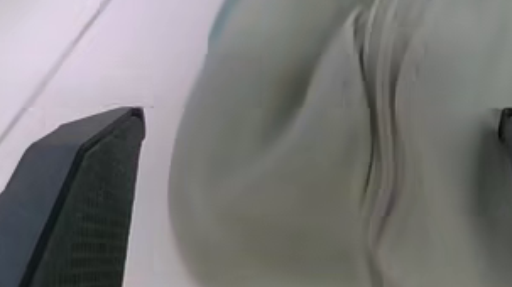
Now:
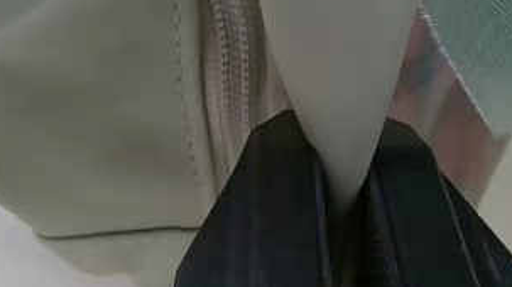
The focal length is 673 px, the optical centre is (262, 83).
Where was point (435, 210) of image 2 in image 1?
on the gripper
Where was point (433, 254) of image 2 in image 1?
on the gripper
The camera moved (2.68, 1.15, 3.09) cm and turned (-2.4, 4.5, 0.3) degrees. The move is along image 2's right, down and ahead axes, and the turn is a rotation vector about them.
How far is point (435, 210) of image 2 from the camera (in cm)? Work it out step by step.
In image 1: it moves with the camera, so can't triangulate
Depth by eye ≈ 7.1 cm
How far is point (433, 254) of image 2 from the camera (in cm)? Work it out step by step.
In image 1: it moves with the camera, so can't triangulate
Depth by eye ≈ 6.5 cm
